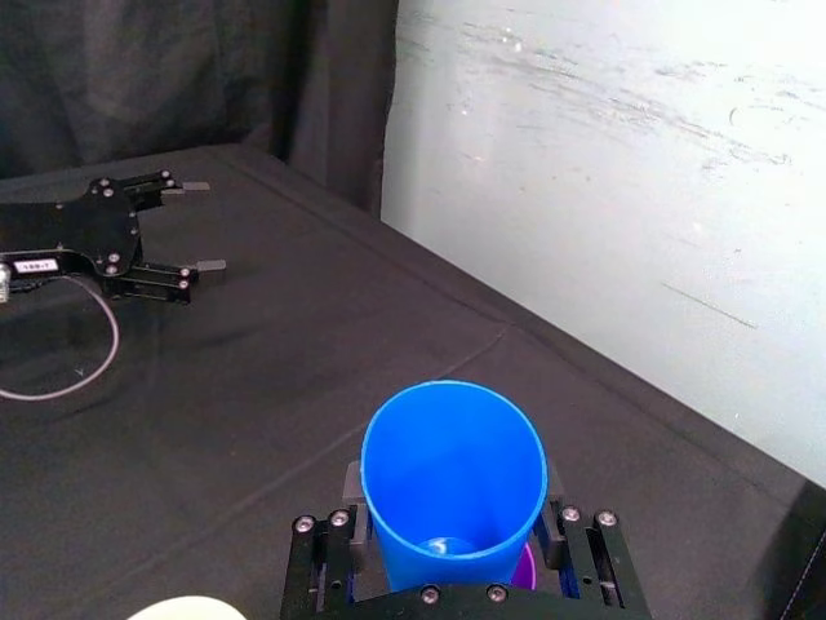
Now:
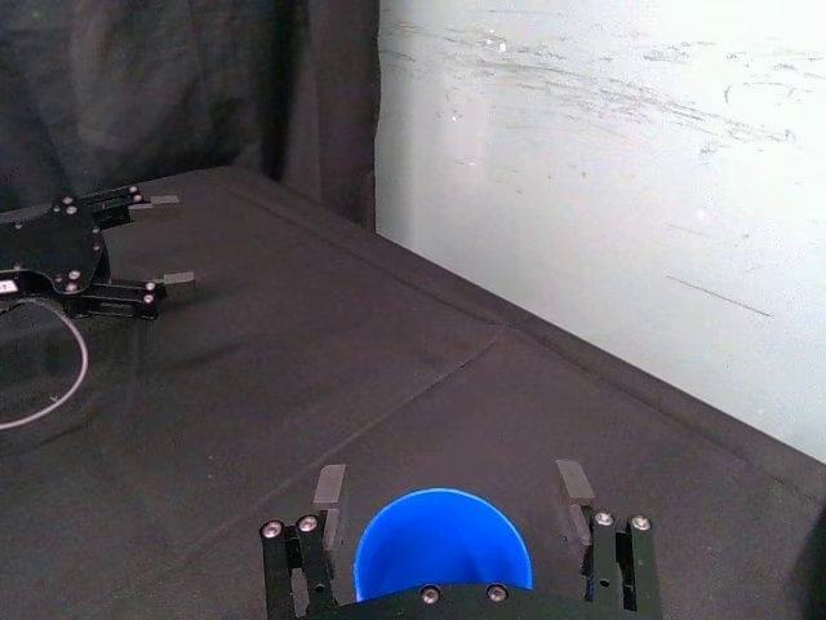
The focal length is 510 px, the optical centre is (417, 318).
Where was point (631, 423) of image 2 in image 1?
[622, 423]
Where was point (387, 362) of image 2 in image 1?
[398, 353]
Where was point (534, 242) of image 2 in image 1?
[535, 239]
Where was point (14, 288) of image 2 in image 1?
[55, 267]
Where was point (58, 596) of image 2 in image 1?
[99, 557]
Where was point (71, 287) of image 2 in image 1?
[112, 270]
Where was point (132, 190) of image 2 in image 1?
[164, 175]
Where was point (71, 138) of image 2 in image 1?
[85, 108]
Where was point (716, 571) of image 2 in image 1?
[692, 561]
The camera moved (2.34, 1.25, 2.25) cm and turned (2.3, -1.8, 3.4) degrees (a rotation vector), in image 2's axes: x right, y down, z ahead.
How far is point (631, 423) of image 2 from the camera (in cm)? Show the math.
Same point in image 1: (622, 423)
Lens distortion: small
With the camera's turn undone = (622, 423) rotated by (-2.3, 1.8, -3.4) degrees = (649, 433)
Shift in x = 649 - 631 = 18 px
Pixels from centre = 649 - 417 = 232 px
Depth = (focal length · move right - pixels from centre · move ahead) / shift = (510 · 2.34 - 232 · 2.25) / 18 = (1193.4 - 522) / 18 = 671.4 / 18 = 37.3 cm
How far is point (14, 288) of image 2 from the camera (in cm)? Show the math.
Same point in image 1: (55, 267)
Lens distortion: small
With the camera's turn undone = (55, 267) rotated by (-2.3, 1.8, -3.4) degrees = (78, 309)
Shift in x = 78 - 14 = 64 px
Pixels from centre = 78 - 417 = -339 px
Depth = (focal length · move right - pixels from centre · move ahead) / shift = (510 · 2.34 - (-339) · 2.25) / 64 = (1193.4 - (-762.75)) / 64 = 1956.15 / 64 = 30.6 cm
